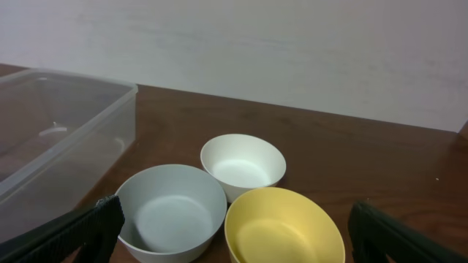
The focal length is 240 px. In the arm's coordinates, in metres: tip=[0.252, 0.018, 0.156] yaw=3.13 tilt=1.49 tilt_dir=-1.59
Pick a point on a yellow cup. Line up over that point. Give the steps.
Yellow cup: at (281, 231)
Where the gripper would land: below the image
Offset right in the image ~ 0.073 m
Offset up in the image ~ 0.129 m
Image right, in the arm's axes = (cos(yaw), sin(yaw)) = (cos(3.13), sin(3.13)) = (-1.000, 0.012)
Image up, in the arm's axes = (-sin(yaw), cos(yaw)) = (-0.012, -1.000)
Move = offset right * image right + offset up * image up = 0.073 * (-1.000, 0.012) + 0.129 * (-0.012, -1.000) = (-0.075, -0.128) m
New position = tip + move = (0.252, 0.018) + (-0.075, -0.128) = (0.177, -0.110) m
Distance to move = sqrt((-0.075)**2 + (-0.128)**2) = 0.148 m
Already lined up (within 0.02 m)? 0.148 >= 0.02, so no
